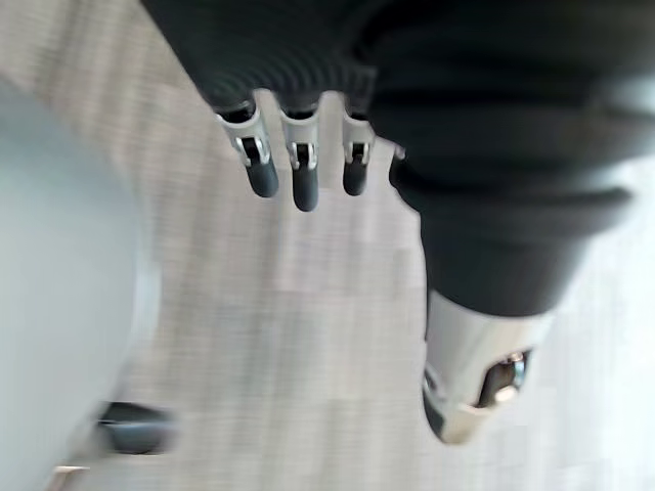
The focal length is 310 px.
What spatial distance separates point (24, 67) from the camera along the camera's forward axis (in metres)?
0.472

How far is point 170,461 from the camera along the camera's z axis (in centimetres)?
51.3

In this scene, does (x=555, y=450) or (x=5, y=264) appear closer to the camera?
(x=5, y=264)

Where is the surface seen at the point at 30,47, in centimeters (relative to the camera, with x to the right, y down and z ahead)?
(-48.6, -32.6, 47.9)

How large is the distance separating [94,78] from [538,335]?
0.709 meters

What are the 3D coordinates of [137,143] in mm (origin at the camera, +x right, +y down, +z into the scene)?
(-344, -190, 535)

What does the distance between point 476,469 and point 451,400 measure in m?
1.047

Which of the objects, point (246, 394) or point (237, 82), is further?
point (246, 394)

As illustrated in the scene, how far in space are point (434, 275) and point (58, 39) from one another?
736 mm

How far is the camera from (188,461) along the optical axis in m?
0.526

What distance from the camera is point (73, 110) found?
19.62 inches

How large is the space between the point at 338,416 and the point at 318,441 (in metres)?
0.061

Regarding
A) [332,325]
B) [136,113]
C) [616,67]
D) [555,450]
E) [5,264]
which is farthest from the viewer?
[555,450]

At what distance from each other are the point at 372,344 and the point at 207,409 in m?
0.368

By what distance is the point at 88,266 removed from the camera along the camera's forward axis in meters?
0.178

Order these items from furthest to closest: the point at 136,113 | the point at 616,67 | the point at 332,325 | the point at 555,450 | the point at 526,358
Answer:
1. the point at 555,450
2. the point at 332,325
3. the point at 136,113
4. the point at 526,358
5. the point at 616,67

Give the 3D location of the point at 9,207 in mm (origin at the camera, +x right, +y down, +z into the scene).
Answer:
(-162, -23, 151)

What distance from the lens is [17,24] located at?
0.472m

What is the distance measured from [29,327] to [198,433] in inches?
18.86

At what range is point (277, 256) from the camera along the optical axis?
2.084ft

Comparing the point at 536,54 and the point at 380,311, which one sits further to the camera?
the point at 380,311

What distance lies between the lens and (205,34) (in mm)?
59

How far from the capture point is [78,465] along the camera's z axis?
45.0 centimetres
